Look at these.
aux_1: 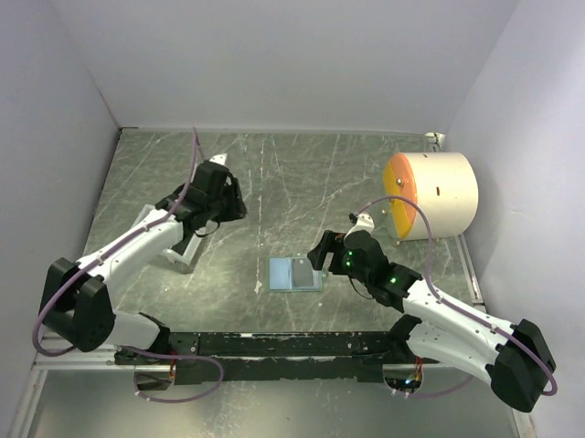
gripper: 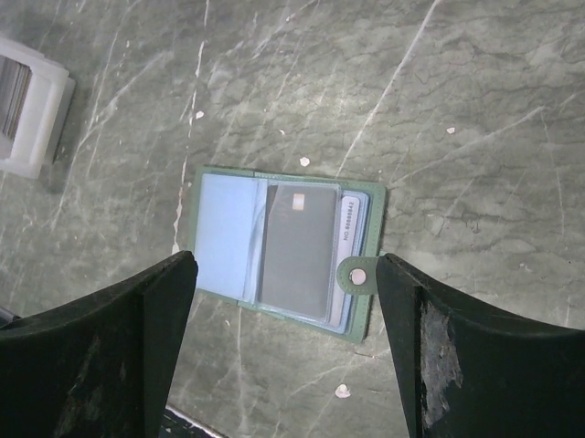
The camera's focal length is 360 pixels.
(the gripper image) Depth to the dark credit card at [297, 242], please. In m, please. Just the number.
0.257
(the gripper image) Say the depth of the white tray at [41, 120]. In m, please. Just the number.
0.360
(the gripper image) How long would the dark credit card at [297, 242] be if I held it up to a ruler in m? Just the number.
0.091
